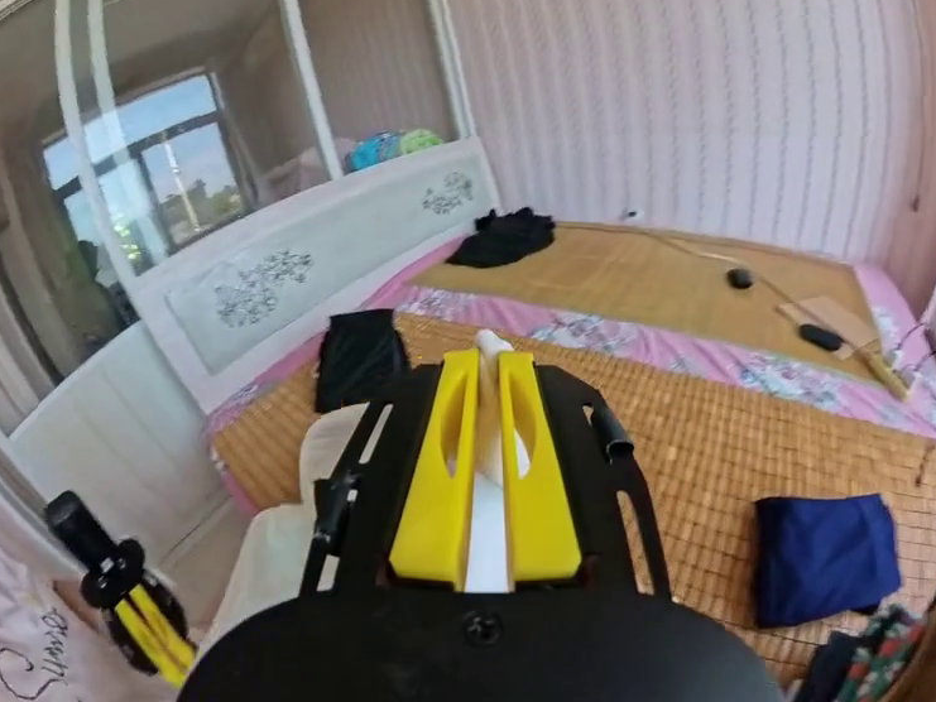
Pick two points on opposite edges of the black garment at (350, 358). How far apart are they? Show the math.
Physical size ≈ 23.1 cm
Opposite edges: (319, 366), (403, 345)
Size in the image = √((403 - 319)² + (366 - 345)²) = 87 px
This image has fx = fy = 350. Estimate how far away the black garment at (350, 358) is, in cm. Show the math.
Depth = focal length × physical size / size in the image = 350 × 23.1 / 87 = 92.9 cm
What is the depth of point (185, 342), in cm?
84.8
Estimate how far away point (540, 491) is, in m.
0.071
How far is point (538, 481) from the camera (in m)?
0.073
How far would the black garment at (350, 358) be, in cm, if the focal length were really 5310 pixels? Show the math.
Depth = focal length × physical size / size in the image = 5310 × 23.1 / 87 = 1409.9 cm
